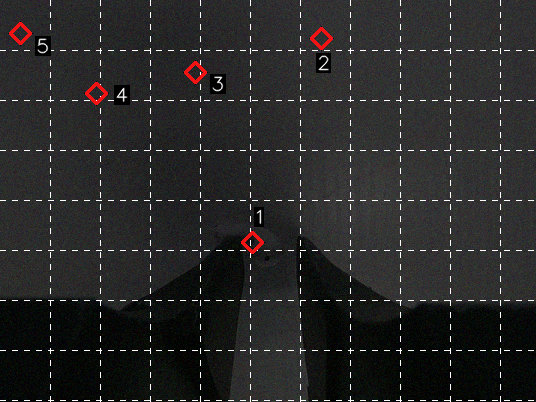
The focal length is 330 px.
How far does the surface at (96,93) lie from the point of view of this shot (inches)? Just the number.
5.4

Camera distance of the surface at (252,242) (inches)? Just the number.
6.0

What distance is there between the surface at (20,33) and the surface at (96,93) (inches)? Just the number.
1.4

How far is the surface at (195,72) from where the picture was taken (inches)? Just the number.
5.4

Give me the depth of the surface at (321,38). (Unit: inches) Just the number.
5.4

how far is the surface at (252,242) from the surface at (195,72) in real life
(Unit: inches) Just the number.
3.1

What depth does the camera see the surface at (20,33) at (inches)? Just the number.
5.2

